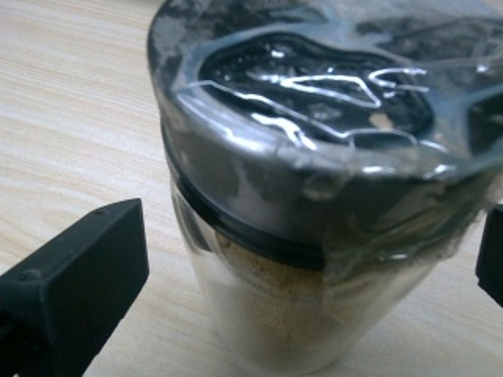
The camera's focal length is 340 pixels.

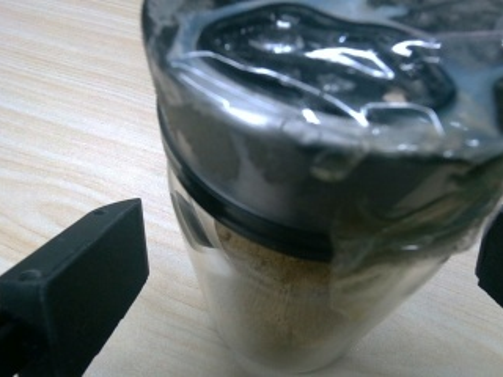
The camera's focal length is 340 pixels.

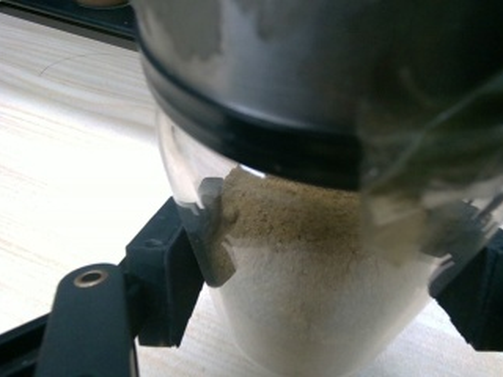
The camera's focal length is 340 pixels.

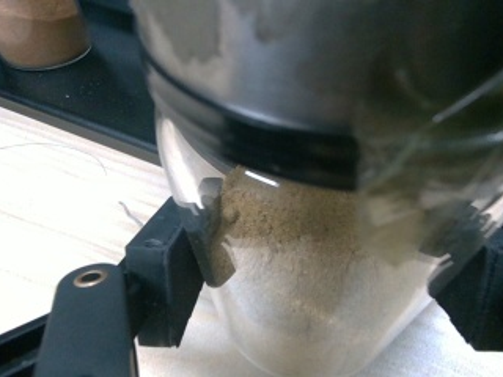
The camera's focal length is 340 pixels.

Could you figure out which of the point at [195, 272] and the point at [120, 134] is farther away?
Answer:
point at [120, 134]
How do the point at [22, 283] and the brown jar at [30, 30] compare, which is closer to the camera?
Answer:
point at [22, 283]
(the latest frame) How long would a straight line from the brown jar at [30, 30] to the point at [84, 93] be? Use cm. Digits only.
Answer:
5.6
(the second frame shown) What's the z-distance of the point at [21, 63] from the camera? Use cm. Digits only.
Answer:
27.2
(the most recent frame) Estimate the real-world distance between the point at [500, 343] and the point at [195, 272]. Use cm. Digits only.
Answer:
7.3
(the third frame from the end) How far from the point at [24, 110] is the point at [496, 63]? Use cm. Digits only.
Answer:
27.3
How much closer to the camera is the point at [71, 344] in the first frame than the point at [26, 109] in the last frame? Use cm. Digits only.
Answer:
18.3
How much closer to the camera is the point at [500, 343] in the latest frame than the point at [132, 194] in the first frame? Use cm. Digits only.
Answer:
13.7
